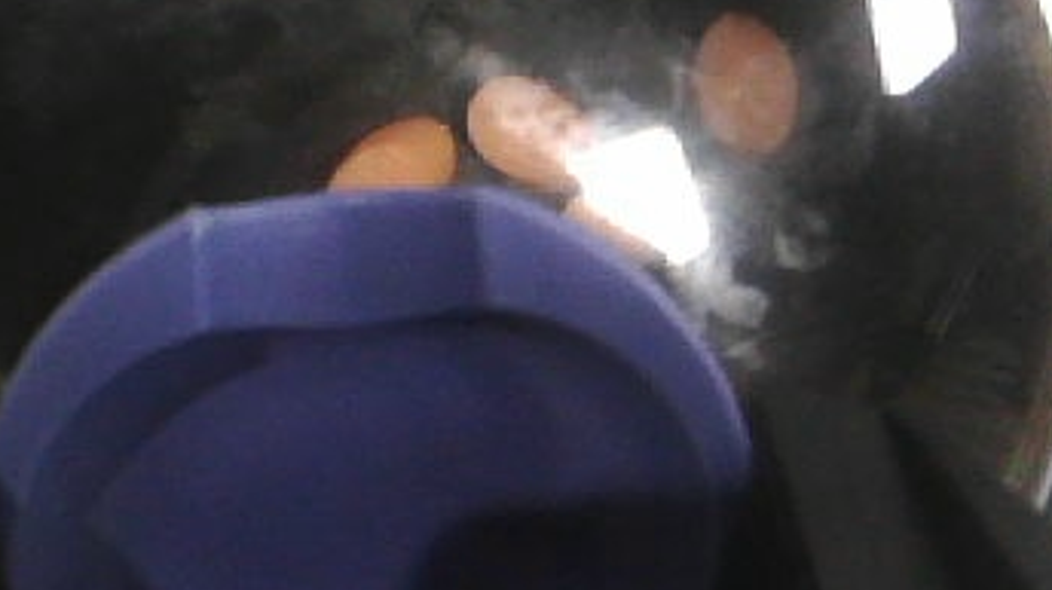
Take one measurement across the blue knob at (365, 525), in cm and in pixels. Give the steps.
Real size: about 4.8 cm
Opposite edges: (9, 545), (732, 506)
Size in pixels = sqrt((732 - 9)^2 + (545 - 506)^2) = 724 px
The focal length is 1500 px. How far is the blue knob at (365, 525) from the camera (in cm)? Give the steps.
Depth = focal length * real size / size in pixels = 1500 * 4.8 / 724 = 9.9 cm
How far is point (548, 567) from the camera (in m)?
0.100
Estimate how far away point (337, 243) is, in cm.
9.5
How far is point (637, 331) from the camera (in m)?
0.097
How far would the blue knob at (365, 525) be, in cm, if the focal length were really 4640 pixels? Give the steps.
Depth = focal length * real size / size in pixels = 4640 * 4.8 / 724 = 30.8 cm
